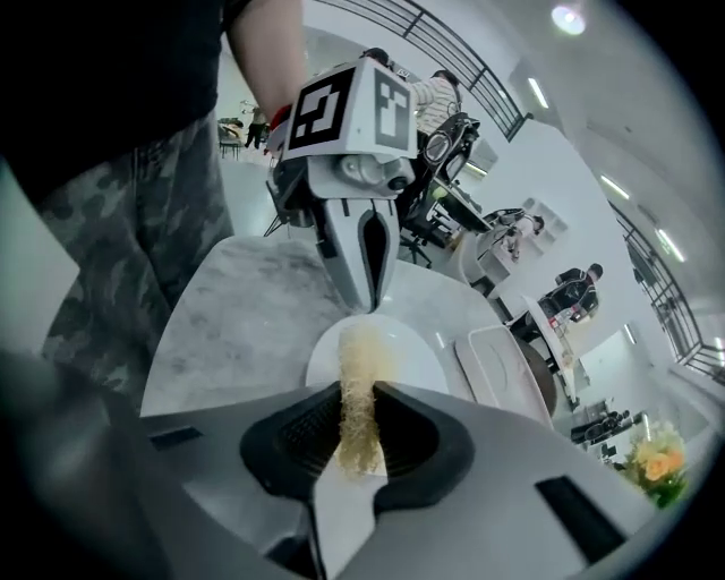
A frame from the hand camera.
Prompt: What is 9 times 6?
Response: It's 54.

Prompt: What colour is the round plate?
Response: The round plate is white.

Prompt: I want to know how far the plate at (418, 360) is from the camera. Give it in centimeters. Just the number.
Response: 18.0

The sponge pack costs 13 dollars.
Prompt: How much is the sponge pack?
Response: The sponge pack costs 13 dollars.

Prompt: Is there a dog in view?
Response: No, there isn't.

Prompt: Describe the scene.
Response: A gripper holds a rough, yellowish object over a white plate on a pale table, with a second gripper bearing black-and-white markers just beyond it. A person in camouflage trousers stands on the left. Behind them is a bright room with several people, desks and black railings.

